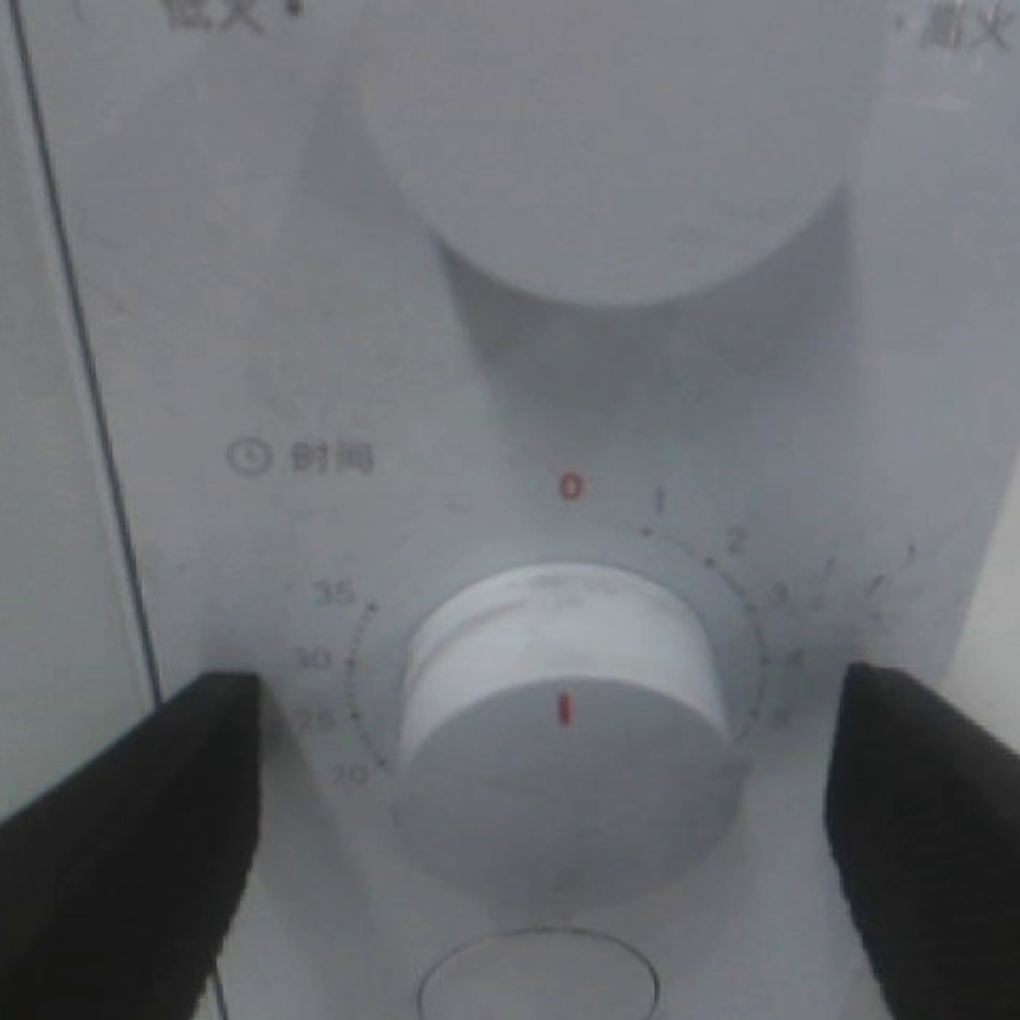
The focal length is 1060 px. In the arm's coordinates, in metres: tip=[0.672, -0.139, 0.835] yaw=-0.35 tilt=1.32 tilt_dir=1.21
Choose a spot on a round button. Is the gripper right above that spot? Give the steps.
Round button: pixel (530, 976)
Where the gripper would land: (547, 747)
Offset right in the image: about 0.002 m
Offset up in the image: about 0.004 m
Image right, in the arm's axes = (cos(yaw), sin(yaw)) = (cos(-0.35), sin(-0.35)) = (0.939, -0.343)
Image up, in the arm's axes = (-sin(yaw), cos(yaw)) = (0.343, 0.939)
Move = offset right * image right + offset up * image up = 0.002 * (0.939, -0.343) + 0.004 * (0.343, 0.939) = (0.003, 0.003) m
Target = tip + move = (0.672, -0.139) + (0.003, 0.003) = (0.675, -0.136) m
Distance to move = sqrt(0.003^2 + 0.003^2) = 0.004 m
Lined up (within 0.02 m)? 0.004 < 0.02, so yes
